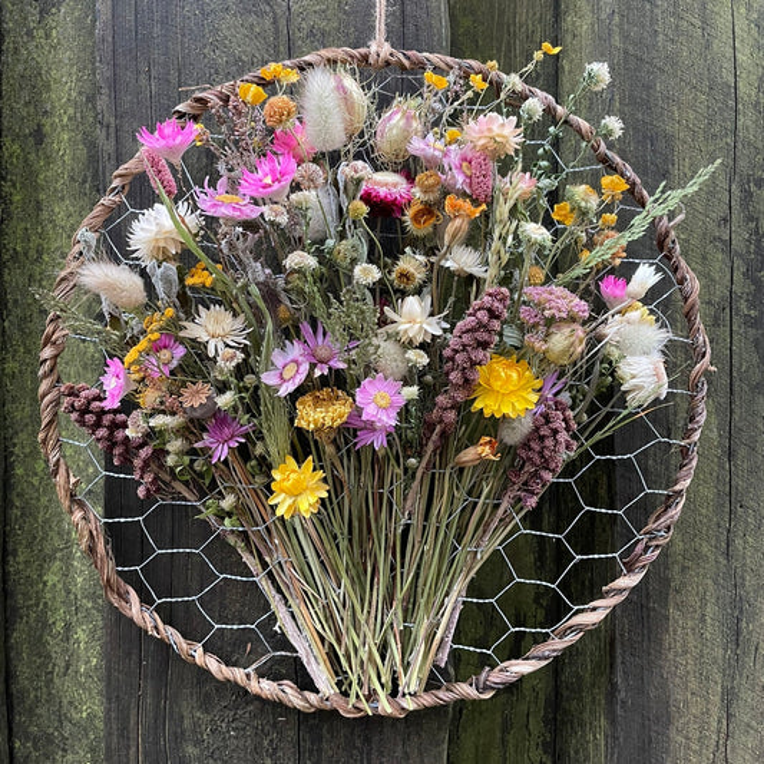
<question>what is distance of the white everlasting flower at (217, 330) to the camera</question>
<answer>27.5 inches</answer>
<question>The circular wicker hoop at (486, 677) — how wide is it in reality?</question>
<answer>16.4 inches</answer>
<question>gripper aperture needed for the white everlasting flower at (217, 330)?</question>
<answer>1.5 inches</answer>
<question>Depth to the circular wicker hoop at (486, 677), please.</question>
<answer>29.1 inches</answer>
